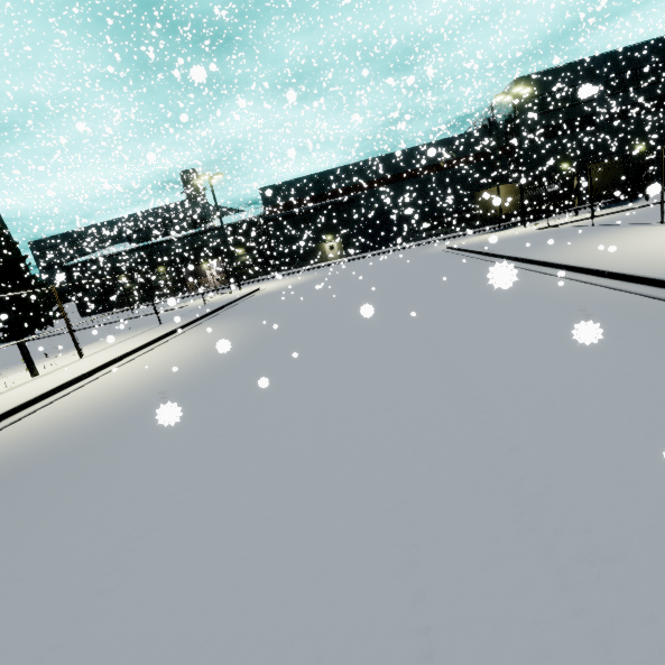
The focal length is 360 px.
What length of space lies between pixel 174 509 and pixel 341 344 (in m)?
5.61

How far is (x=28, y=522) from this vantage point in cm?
441

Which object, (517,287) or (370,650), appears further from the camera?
(517,287)

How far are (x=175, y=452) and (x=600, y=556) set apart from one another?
16.7 ft

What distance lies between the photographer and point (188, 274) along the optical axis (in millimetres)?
51162

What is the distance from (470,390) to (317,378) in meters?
2.92

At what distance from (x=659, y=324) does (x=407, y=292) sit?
8.52 m

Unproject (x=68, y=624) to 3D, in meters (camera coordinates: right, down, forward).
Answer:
(-2.13, 2.35, 2.86)

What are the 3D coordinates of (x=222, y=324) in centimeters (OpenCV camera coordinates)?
(-510, -37, 1654)

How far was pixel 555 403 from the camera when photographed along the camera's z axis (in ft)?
14.6

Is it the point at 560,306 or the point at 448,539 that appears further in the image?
the point at 560,306

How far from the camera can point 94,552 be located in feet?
11.9

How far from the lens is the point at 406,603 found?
8.10ft

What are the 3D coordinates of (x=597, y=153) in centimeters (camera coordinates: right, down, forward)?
(3011, -2044, 4134)

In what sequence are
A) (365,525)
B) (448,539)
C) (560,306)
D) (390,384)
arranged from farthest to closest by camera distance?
(560,306) → (390,384) → (365,525) → (448,539)

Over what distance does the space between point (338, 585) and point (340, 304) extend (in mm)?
12424

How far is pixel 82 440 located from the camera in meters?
6.63

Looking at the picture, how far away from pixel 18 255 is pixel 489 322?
48.2m

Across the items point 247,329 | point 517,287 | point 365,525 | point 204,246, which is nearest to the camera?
point 365,525

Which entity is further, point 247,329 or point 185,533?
point 247,329

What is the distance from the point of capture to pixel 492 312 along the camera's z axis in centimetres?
877

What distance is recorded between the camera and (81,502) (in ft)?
14.9

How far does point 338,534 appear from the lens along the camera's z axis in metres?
3.17
